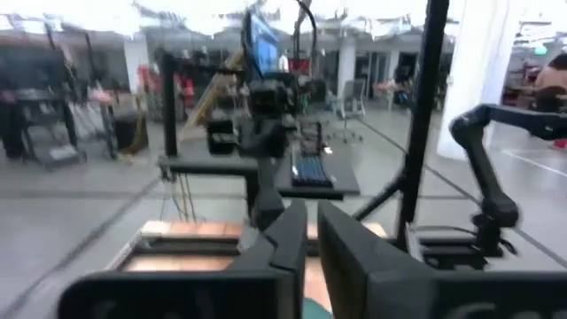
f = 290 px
[request] i need the depth for point (317,186)
[reply] around 105.2 centimeters
[request] how far is point (25,160) from point (392,247) in real life
[reply] around 543.9 centimeters
[request] Tell which is farther away: point (25,160) or point (392,247).
[reply] point (25,160)
[request] I want the depth gap: how far behind point (366,255) is point (63,194)?
[reply] around 304.3 centimeters
[request] What's the range from the camera to point (176,226)?
[reply] around 90.1 centimeters
[request] Find out if point (120,172) is farther than 600 centimeters from the camera
[reply] no
